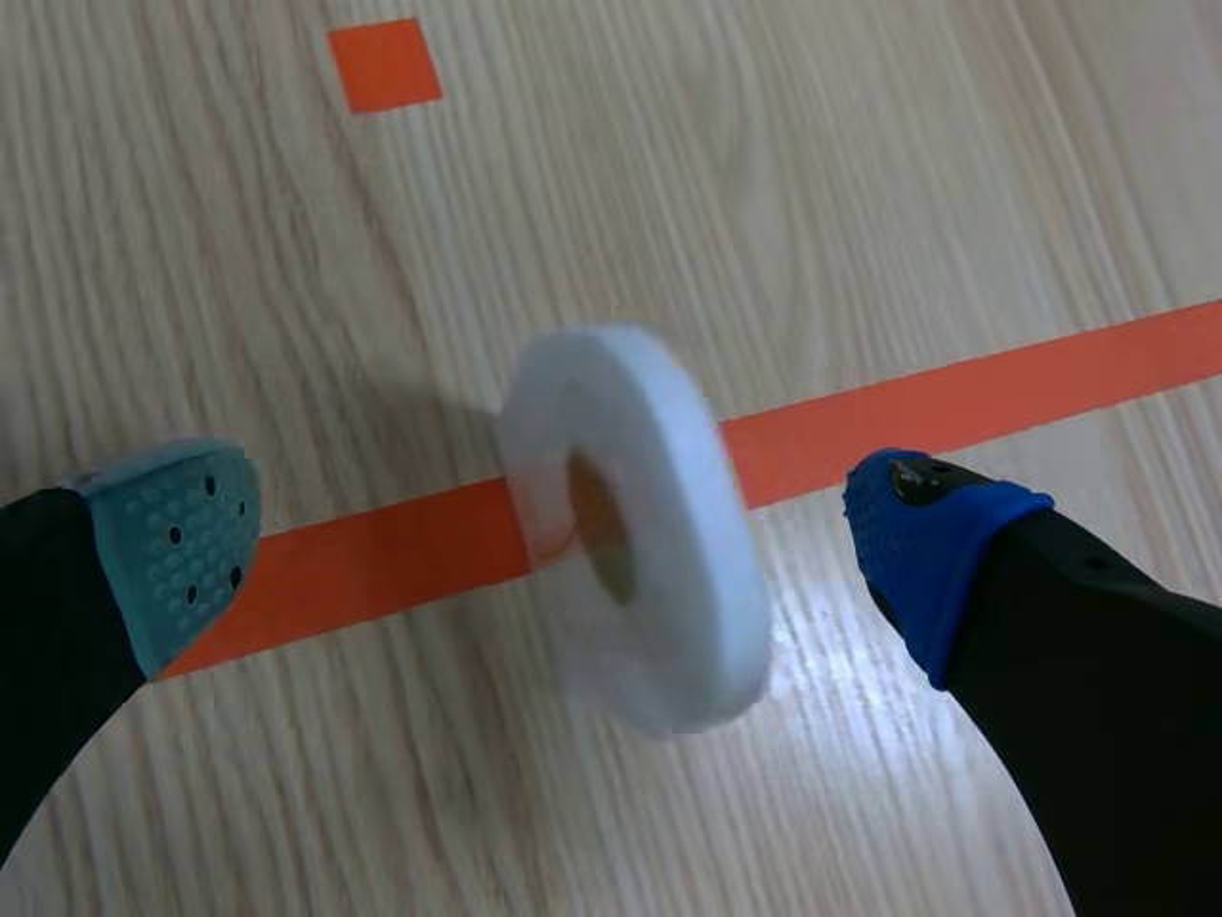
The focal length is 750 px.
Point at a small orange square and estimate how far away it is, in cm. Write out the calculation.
Position in the image: (384, 62)
Edge pixels: (341, 73), (427, 56)
Apparent span = √((427 − 341)² + (73 − 56)²) = 88 px
Physical span ≈ 1.9 cm
Distance = focal length × physical span / apparent span = 750 × 1.9 / 88 = 16.2 cm
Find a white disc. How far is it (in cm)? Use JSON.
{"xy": [617, 467], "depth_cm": 8.4}
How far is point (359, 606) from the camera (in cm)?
14.1
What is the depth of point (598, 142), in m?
0.17
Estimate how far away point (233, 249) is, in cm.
14.6
